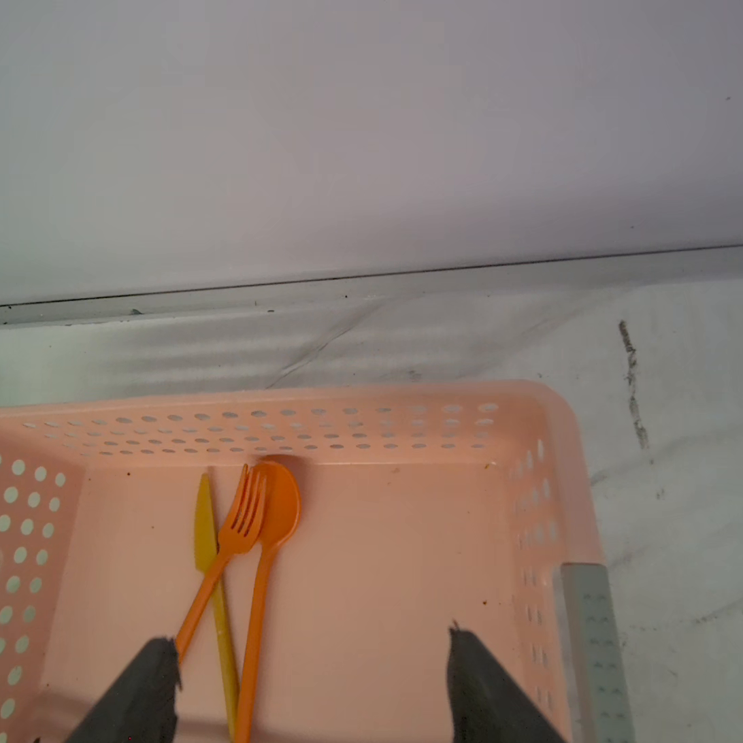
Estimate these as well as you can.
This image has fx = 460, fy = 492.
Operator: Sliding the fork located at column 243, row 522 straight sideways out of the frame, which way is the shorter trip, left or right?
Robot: left
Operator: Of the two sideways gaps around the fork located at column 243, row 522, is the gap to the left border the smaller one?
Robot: yes
